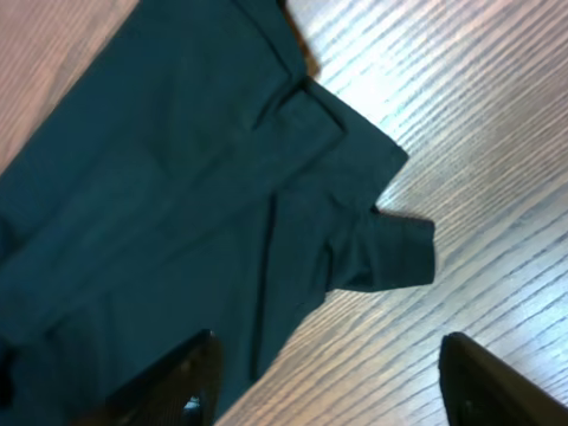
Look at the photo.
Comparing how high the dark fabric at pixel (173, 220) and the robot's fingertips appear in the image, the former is higher.
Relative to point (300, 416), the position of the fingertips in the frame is higher.
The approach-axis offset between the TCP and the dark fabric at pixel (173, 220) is 18.3 cm.
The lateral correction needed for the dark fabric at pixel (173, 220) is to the left.
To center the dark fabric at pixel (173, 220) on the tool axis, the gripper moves 11.7 cm to the left and 5.3 cm down.
